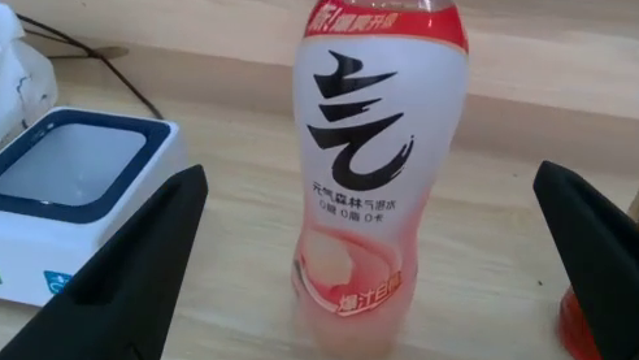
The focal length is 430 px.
<question>What's the range from the camera to the scanner at [52, 202]?</question>
<answer>23.5 centimetres.</answer>
<question>What's the range from the camera to the spot at [627, 160]?</question>
<answer>39.3 centimetres.</answer>
<question>What's the range from the camera to the spot at [124, 191]?</question>
<answer>23.7 centimetres.</answer>
<question>What's the range from the camera to the spot at [572, 228]?</question>
<answer>10.2 centimetres.</answer>
<question>What's the range from the camera to the spot at [461, 234]?</question>
<answer>30.9 centimetres.</answer>
